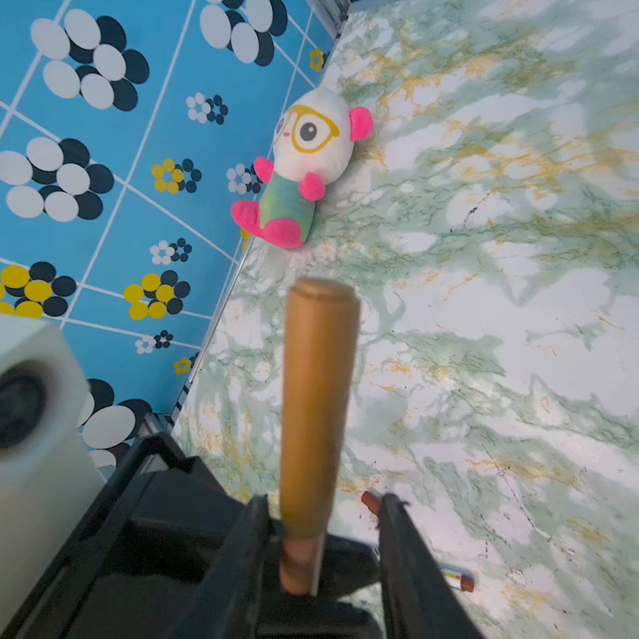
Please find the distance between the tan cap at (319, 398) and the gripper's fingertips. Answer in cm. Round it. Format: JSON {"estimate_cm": 4}
